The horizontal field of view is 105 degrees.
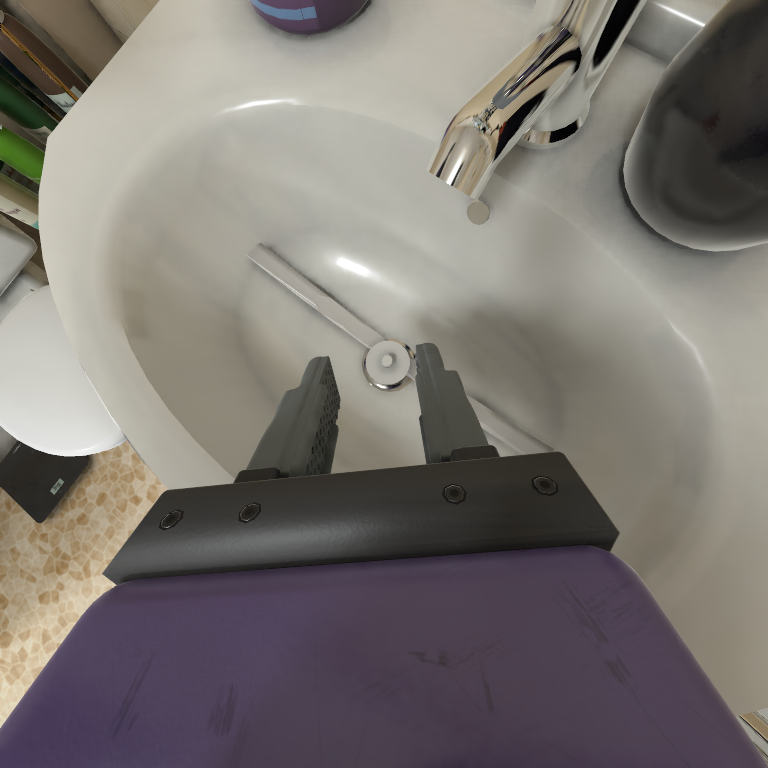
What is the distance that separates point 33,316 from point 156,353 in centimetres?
86.6

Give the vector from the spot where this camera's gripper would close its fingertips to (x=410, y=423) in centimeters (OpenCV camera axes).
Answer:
(3.0, 4.4, 13.2)

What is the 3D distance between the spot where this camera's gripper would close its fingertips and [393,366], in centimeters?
13.6

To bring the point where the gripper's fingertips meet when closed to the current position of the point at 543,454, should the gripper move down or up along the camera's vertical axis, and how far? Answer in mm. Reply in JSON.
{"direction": "down", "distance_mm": 21}

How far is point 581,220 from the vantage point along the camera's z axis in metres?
0.177

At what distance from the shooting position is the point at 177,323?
0.760 ft

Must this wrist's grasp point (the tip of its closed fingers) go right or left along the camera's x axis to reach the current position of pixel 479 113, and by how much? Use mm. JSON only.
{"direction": "right", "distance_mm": 40}

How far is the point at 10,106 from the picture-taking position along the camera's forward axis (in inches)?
22.69

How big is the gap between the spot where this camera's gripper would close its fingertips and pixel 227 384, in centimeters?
15.2

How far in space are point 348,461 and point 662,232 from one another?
25.6cm

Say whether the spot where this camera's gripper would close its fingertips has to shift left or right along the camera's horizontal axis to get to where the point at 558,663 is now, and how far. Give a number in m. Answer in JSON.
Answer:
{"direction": "right", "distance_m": 0.026}

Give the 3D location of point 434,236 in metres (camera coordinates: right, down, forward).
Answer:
(0.043, -0.126, 0.249)

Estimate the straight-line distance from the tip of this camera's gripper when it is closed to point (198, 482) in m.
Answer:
0.128

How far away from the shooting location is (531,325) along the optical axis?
0.810 feet

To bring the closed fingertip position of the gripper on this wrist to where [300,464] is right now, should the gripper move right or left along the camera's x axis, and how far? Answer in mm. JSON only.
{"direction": "left", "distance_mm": 21}

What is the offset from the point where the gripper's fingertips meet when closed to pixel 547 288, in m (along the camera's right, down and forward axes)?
(0.126, -0.066, 0.064)

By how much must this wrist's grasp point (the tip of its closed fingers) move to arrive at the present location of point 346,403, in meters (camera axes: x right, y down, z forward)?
(-0.033, 0.025, 0.138)

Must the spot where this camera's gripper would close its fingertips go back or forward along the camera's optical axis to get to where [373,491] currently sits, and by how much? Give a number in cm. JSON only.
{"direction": "back", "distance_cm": 9.1}

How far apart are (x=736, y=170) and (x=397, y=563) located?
19.0 centimetres

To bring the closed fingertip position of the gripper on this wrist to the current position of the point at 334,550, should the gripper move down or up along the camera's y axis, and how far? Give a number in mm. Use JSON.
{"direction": "down", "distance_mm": 36}
